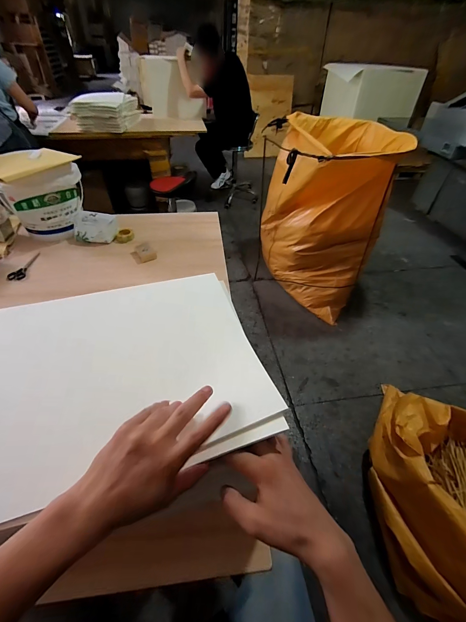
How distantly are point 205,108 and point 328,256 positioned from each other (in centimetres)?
161.1

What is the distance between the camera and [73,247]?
3.168 feet

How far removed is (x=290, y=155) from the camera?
1.272 metres

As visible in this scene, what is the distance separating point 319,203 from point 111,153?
174.6 centimetres

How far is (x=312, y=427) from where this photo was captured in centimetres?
136.1

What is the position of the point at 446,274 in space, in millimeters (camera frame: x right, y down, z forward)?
(1697, -289, 2224)

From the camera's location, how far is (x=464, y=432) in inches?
47.99

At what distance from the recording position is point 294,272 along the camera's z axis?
180.3 centimetres

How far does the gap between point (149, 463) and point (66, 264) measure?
0.829 m

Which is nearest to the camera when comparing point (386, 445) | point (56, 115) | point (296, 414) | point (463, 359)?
point (386, 445)

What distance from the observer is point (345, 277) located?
1726mm

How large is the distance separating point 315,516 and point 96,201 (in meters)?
2.875

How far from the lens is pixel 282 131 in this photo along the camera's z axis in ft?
5.299

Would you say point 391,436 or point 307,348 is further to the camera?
point 307,348

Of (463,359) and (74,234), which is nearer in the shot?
(74,234)

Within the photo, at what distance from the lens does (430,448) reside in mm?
1147

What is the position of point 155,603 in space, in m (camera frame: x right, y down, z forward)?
(-0.253, 0.956, 0.912)

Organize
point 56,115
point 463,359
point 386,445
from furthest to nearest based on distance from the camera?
1. point 56,115
2. point 463,359
3. point 386,445

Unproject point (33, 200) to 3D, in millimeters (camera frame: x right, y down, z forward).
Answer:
(-634, -349, 886)

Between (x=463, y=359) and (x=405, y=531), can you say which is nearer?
(x=405, y=531)

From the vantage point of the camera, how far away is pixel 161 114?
7.193 feet

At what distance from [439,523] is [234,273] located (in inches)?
68.72

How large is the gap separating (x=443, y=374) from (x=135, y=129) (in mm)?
2620
